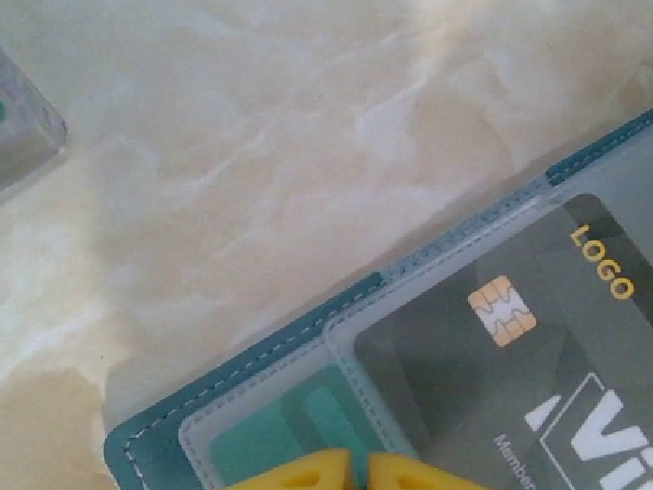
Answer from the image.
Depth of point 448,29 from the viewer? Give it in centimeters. Maybe 13.2cm.
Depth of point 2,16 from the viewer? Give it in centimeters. Maybe 11.5cm.
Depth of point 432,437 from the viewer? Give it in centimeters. Maybe 9.6cm.
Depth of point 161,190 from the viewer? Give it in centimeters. Maybe 11.1cm.
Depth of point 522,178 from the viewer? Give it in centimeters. Maybe 12.4cm.
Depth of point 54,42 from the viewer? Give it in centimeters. Maybe 11.6cm.
